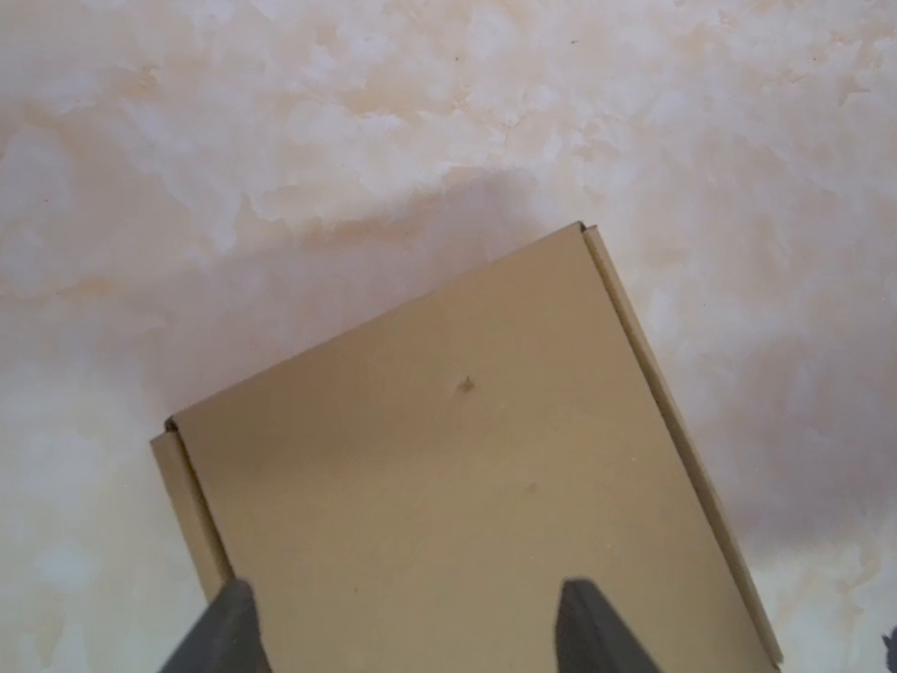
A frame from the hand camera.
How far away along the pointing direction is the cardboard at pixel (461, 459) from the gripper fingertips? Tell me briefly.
Looks like 3.2 in.
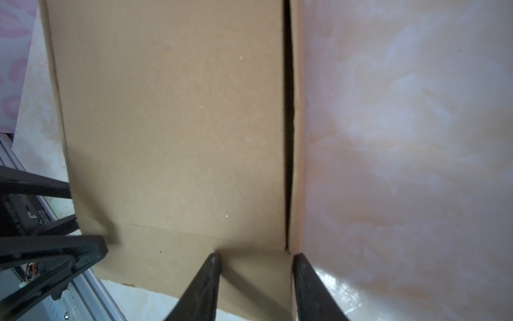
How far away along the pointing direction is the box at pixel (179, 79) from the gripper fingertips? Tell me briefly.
Looks like 1.4 in.
